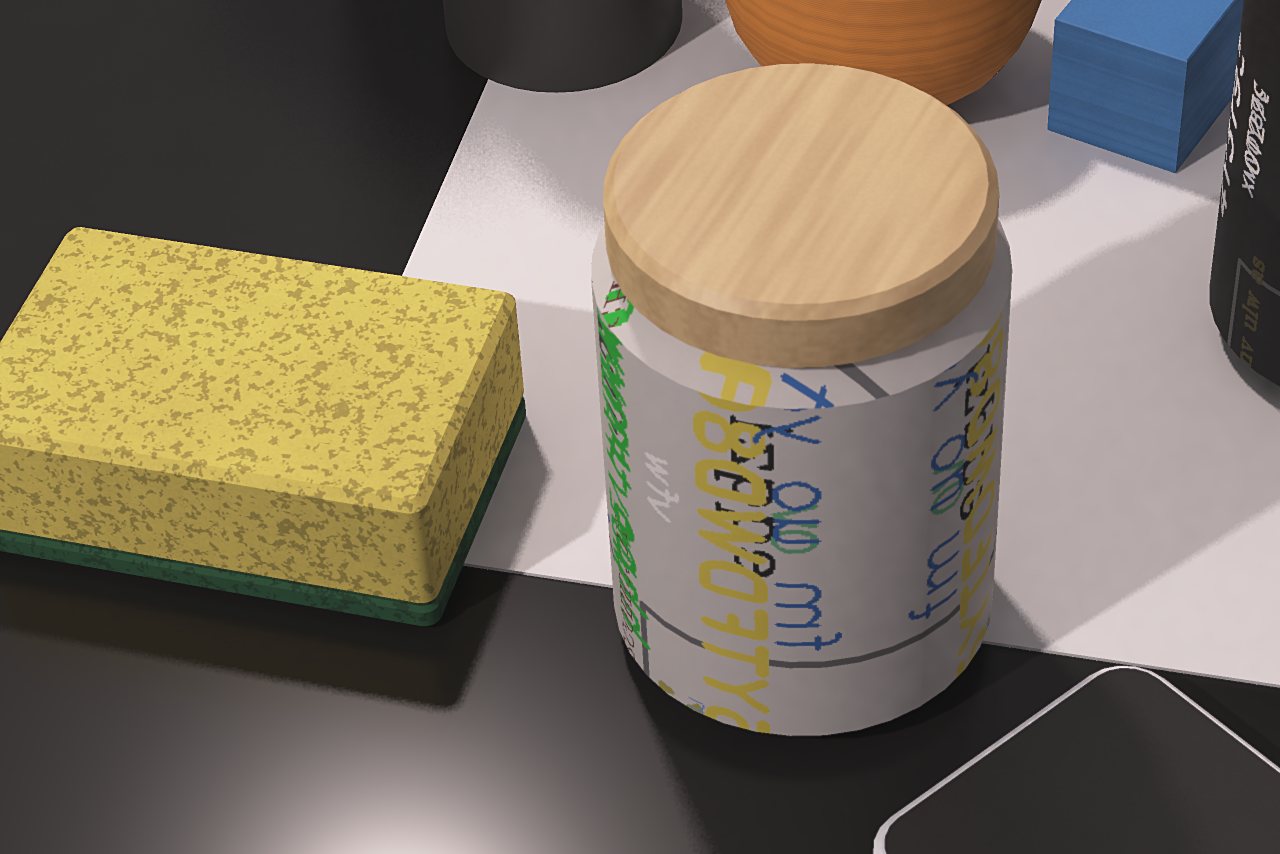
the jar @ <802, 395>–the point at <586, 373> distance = 6.0 inches.
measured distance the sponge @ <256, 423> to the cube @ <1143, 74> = 8.9 inches.
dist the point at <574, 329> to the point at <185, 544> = 4.3 inches.
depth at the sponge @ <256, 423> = 24.2 inches.
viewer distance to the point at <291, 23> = 30.4 inches.
